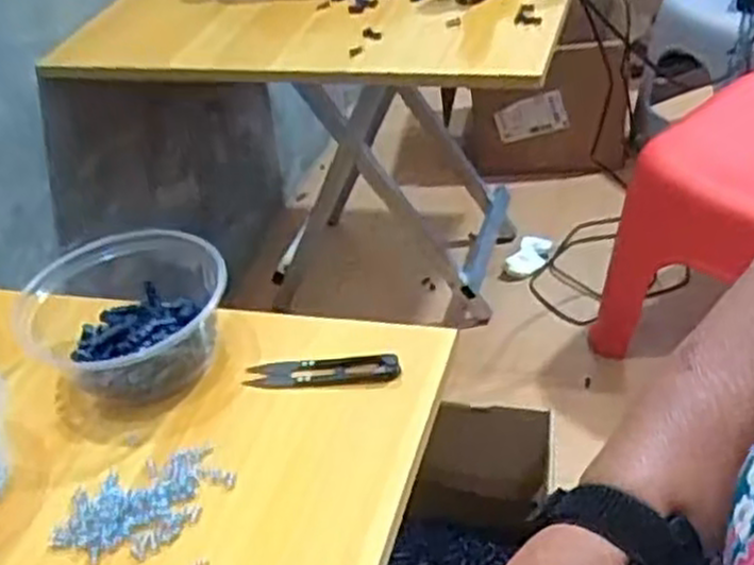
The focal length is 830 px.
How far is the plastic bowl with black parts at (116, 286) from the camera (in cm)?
56.9
